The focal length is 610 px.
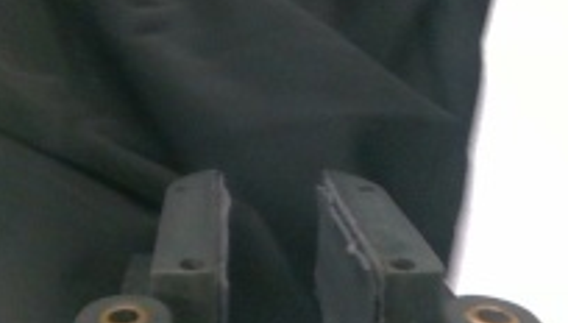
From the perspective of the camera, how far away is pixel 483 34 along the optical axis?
0.179 m

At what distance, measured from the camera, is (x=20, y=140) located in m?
0.158

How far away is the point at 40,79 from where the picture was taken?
168 mm

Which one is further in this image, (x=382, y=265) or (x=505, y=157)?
(x=505, y=157)

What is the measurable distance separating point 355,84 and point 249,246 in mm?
56

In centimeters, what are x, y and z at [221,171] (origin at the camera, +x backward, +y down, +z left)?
(-15.0, 0.3, 1.6)

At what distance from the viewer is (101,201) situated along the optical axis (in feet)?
0.486

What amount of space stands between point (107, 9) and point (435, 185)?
10.4 cm

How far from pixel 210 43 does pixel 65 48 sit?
4.5cm

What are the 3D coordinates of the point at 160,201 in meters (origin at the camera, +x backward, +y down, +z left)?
(-0.146, 0.010, 0.031)

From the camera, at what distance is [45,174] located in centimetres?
15.2

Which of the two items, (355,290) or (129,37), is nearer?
(355,290)

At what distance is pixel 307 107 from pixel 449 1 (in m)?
0.057

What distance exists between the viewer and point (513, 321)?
72 millimetres

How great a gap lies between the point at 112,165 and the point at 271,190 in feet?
0.140

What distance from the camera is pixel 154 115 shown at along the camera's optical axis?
0.526 ft

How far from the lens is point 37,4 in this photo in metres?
0.186

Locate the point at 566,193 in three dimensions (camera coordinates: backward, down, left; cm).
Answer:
(-15.6, 0.8, -6.9)

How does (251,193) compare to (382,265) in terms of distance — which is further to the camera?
(251,193)

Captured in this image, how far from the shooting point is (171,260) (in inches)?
3.03
